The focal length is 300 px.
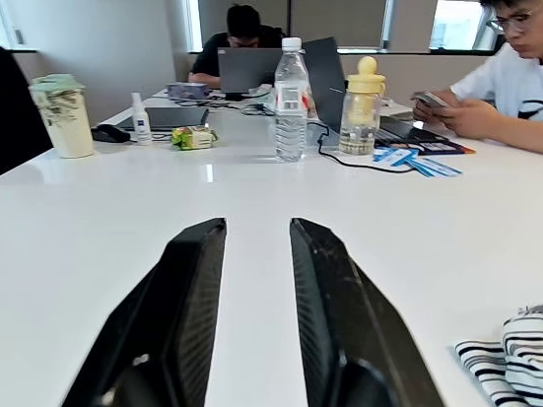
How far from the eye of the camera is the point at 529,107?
79.8cm

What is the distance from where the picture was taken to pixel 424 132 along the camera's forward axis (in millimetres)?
847

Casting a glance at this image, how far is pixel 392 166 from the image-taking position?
2.010 ft

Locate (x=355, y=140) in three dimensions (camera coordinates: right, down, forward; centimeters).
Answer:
(18.7, -14.0, 67.3)

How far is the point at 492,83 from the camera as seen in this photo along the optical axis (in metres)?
0.92

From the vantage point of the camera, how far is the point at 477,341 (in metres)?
0.23

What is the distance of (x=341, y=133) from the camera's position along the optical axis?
2.269ft

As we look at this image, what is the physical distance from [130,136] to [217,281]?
79.7 centimetres

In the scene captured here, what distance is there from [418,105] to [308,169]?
51.5 cm

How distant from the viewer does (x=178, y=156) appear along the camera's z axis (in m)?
0.67

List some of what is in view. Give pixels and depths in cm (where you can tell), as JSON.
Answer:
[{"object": "water bottle", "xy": [290, 99]}, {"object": "cup", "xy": [65, 115], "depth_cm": 58.9}, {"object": "yellow-topped jar", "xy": [361, 109], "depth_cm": 65.1}]

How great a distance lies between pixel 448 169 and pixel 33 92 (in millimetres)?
811

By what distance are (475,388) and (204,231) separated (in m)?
0.23

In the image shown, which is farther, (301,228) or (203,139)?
(203,139)

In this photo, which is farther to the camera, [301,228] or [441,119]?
[441,119]

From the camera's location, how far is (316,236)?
0.08 m

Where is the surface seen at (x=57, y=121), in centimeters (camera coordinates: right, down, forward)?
(-42.0, -16.0, 58.7)
